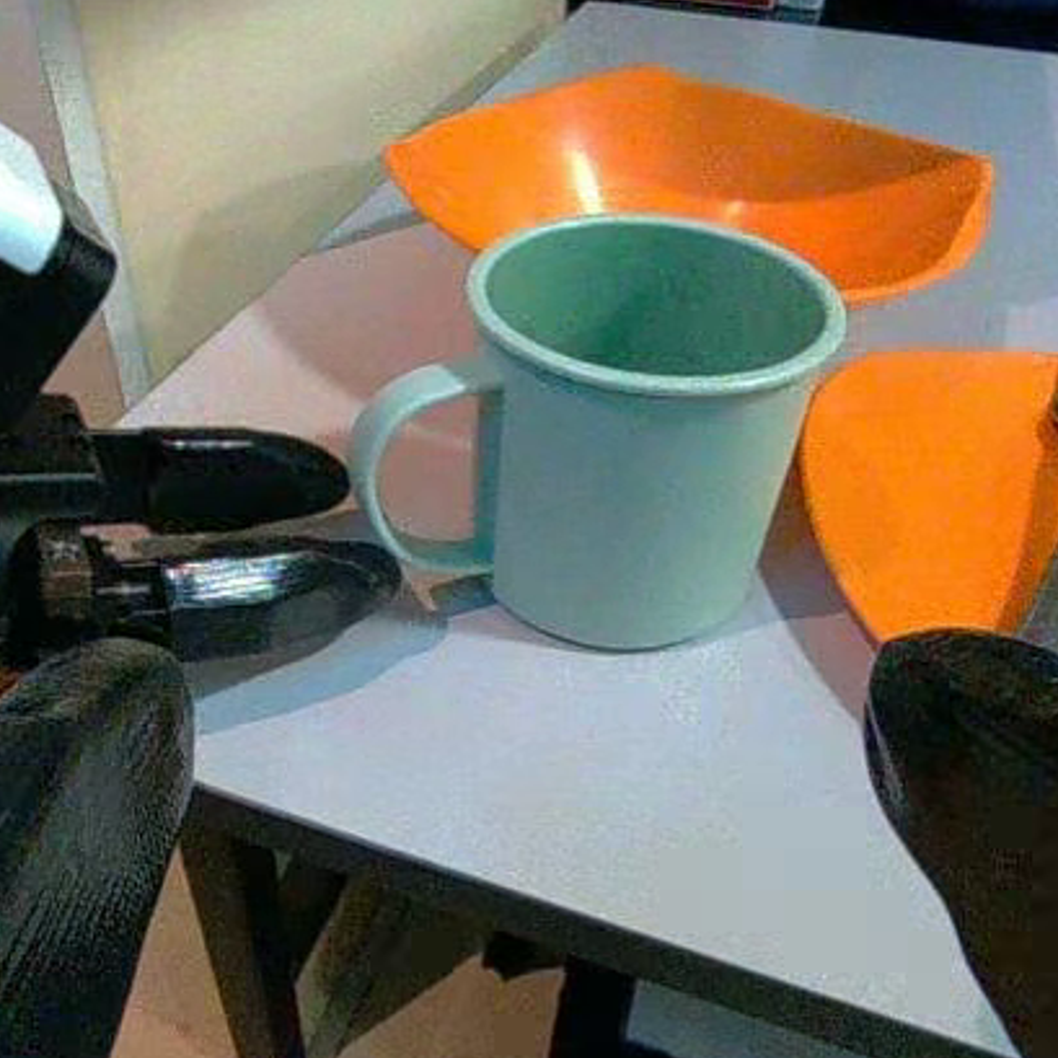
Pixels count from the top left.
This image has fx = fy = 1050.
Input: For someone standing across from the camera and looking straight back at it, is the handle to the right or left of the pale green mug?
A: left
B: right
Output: B
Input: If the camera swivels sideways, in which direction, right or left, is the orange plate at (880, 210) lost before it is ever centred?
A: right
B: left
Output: B
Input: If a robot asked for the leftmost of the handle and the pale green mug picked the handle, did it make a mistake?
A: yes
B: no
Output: B
